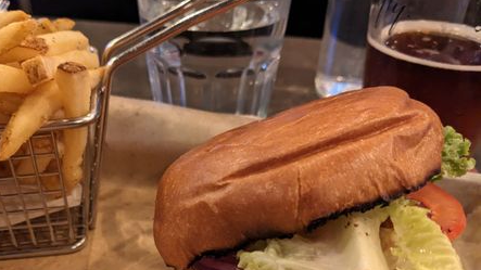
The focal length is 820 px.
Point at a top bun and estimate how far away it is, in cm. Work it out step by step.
Location: (294, 171)
Edge pixels: (153, 226), (440, 121)
Size in pixels = sqrt((440 - 153)^2 + (226 - 121)^2) = 306 px
Actual size: about 11.5 cm
Depth = focal length * actual size / size in pixels = 820 * 11.5 / 306 = 30.8 cm
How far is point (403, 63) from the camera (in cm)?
44.9
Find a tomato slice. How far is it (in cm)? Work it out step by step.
Location: (442, 209)
Edge pixels: (421, 189), (463, 230)
Size in pixels = sqrt((463 - 421)^2 + (230 - 189)^2) = 59 px
Actual size: about 2.5 cm
Depth = focal length * actual size / size in pixels = 820 * 2.5 / 59 = 34.7 cm
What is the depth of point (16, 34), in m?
0.36
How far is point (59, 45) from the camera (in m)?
0.39
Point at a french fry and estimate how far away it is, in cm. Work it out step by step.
Location: (74, 108)
Edge pixels: (72, 188), (74, 63)
Size in pixels = sqrt((74 - 72)^2 + (188 - 63)^2) = 125 px
Actual size: about 5.7 cm
Depth = focal length * actual size / size in pixels = 820 * 5.7 / 125 = 37.4 cm
